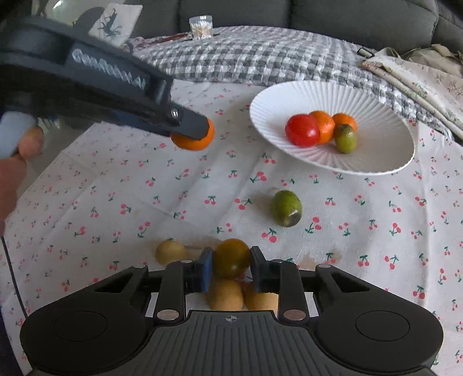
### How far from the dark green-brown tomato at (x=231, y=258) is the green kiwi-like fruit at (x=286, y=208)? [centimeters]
Approximately 7.0 centimeters.

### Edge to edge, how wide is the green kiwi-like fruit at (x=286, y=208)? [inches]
Roughly 1.1 inches.

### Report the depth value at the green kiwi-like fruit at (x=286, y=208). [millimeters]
Looks like 174 millimeters.

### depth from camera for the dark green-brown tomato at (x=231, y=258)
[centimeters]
It's about 12.8 centimeters away.

